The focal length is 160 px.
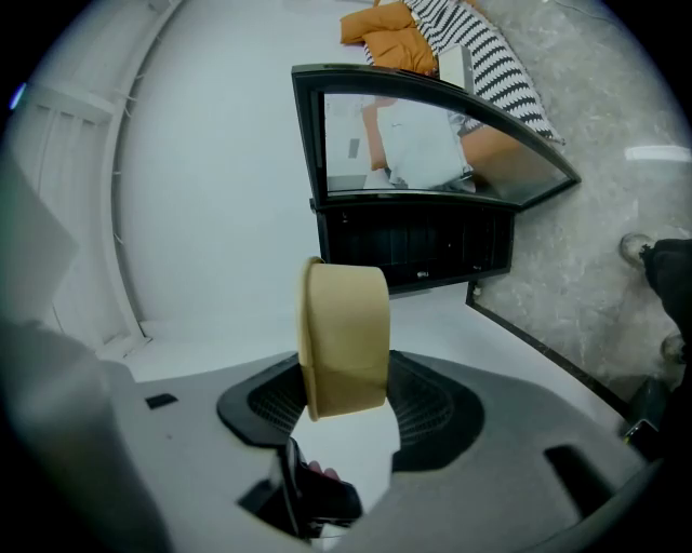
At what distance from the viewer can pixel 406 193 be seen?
49.0 centimetres

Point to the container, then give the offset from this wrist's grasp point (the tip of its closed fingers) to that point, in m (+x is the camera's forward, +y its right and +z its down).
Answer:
(344,335), offset (-0.022, 0.005, -0.020)

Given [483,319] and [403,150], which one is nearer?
[403,150]

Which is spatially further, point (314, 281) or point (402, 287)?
point (402, 287)

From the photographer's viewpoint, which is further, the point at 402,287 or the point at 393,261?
the point at 393,261

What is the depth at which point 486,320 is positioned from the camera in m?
0.85

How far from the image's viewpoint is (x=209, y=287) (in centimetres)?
85.8

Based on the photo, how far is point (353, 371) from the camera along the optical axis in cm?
8.5

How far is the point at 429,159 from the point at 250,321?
1.27 meters

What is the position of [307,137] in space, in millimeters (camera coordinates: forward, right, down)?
(239, -73, -246)

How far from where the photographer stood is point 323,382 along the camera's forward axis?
0.271 ft

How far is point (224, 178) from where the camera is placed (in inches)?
28.38

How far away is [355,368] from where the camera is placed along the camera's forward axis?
8.5 cm

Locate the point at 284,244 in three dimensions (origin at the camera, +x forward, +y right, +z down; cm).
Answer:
(86.5, -35.1, -16.4)

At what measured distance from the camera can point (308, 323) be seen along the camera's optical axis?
3.22 inches

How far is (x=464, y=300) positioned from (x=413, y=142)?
1.08m

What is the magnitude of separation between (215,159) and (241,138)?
0.20 m

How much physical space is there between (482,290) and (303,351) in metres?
1.32
